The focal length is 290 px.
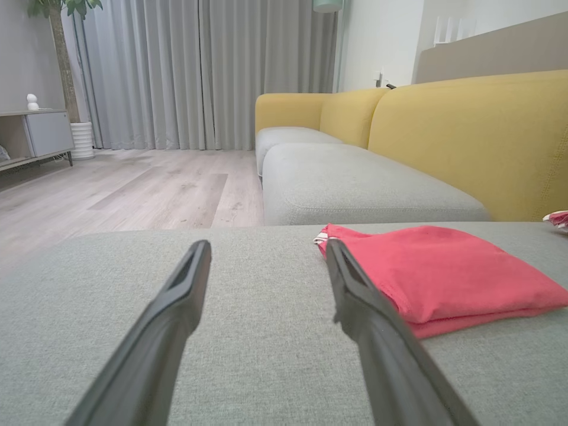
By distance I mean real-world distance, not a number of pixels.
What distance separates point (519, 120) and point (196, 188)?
1.727 m

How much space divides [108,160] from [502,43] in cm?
309.7

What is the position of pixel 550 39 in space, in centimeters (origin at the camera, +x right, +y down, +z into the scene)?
(87.8, -57.1, 97.0)

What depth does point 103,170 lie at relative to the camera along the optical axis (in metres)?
2.408

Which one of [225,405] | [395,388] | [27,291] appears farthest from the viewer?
[27,291]

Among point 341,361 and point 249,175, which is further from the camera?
point 249,175

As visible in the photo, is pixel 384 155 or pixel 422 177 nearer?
pixel 422 177

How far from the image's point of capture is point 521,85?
78.4 centimetres

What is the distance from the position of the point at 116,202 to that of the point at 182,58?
7.813 ft

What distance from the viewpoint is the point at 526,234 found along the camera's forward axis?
1.551ft

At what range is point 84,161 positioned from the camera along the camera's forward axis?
2.708 meters

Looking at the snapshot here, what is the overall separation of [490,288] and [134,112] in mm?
3926

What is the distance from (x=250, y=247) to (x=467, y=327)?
0.838 feet

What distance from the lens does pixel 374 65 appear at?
2373 mm

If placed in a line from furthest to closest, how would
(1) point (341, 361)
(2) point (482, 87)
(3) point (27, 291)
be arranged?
(2) point (482, 87)
(3) point (27, 291)
(1) point (341, 361)

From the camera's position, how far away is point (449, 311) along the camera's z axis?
0.246m

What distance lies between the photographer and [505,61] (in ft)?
3.808

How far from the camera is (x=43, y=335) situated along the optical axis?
22.4 cm

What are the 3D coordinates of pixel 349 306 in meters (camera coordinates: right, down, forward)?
(0.019, 0.028, 0.086)

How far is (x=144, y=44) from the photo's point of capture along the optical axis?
125.68 inches

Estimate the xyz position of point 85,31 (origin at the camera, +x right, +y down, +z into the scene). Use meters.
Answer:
(-2.210, -2.033, 3.078)

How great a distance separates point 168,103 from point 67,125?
126.3cm

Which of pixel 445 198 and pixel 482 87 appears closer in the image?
pixel 445 198
